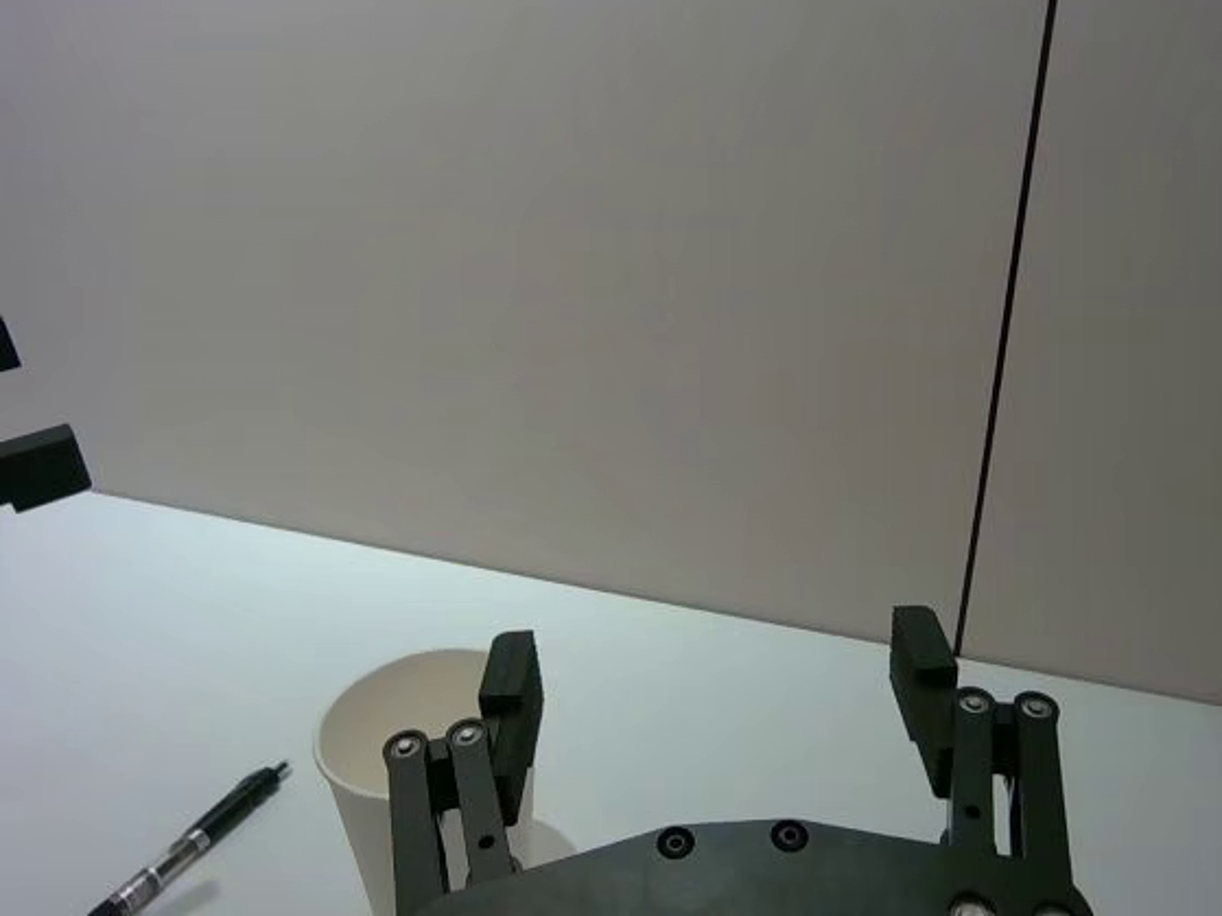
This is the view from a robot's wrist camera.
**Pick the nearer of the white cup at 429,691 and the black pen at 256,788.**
the white cup

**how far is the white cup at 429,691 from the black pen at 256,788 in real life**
around 14.7 centimeters

